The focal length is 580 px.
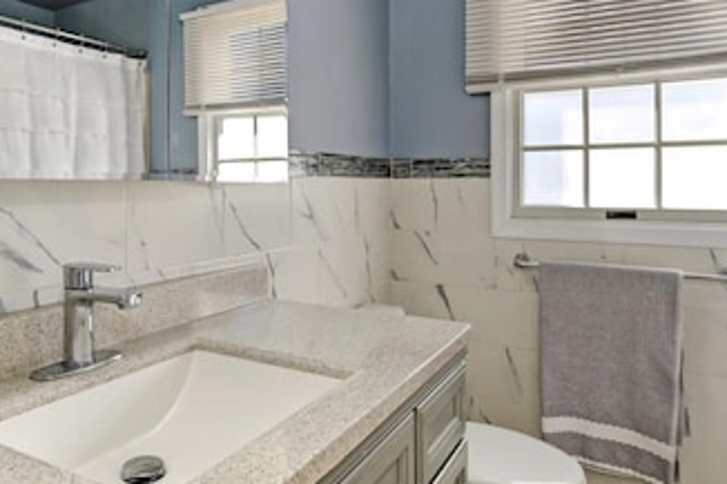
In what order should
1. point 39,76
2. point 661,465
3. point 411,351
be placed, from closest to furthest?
1. point 39,76
2. point 411,351
3. point 661,465

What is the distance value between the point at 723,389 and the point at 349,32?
1633 mm

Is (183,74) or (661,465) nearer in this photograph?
(183,74)

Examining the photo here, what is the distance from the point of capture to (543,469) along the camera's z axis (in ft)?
5.43

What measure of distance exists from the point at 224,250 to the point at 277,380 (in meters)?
0.48

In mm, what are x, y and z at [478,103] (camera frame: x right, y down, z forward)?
(414, -518, 2148)

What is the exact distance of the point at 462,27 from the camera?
2.14 metres

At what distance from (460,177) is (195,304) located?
1.21 meters

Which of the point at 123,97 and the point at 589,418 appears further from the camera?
the point at 589,418

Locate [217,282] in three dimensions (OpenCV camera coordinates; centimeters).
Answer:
(-36, 9, 138)

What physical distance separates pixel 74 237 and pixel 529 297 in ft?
5.13

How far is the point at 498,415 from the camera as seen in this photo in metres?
2.19

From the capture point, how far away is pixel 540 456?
1.74 meters

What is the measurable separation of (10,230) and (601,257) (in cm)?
177

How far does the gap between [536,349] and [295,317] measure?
3.52ft

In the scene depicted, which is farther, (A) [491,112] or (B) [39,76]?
(A) [491,112]

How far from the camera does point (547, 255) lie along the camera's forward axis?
2086 millimetres

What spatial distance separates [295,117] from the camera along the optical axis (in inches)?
66.2

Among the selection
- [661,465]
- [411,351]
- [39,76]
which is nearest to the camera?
[39,76]

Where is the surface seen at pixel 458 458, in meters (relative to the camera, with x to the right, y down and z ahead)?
(0.20, 0.46, 1.31)

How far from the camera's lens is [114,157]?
3.57 feet

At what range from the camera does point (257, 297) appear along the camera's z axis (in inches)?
60.5

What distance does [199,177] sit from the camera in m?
1.32
